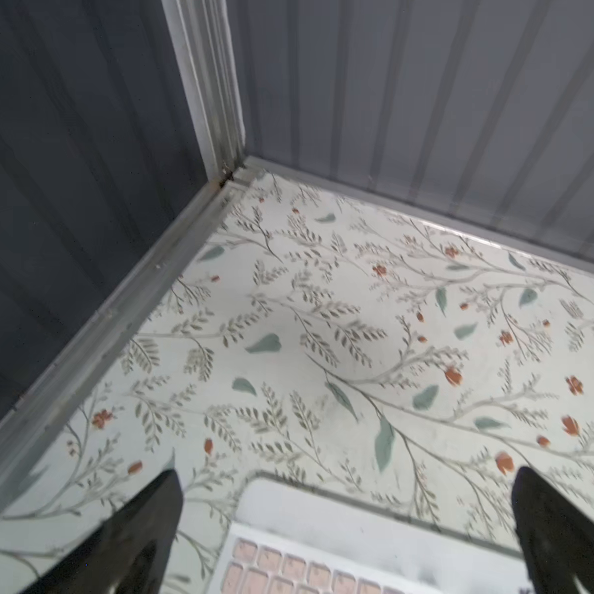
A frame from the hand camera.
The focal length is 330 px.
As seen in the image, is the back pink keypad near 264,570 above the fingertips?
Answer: No.
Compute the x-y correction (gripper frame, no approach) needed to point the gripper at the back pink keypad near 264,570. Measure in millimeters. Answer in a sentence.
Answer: Go 52 mm to the left and 160 mm down.
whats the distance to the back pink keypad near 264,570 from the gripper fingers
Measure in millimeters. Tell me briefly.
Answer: 178 mm, roughly.
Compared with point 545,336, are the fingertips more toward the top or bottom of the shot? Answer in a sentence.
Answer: The fingertips are closer to the bottom edge than point 545,336.
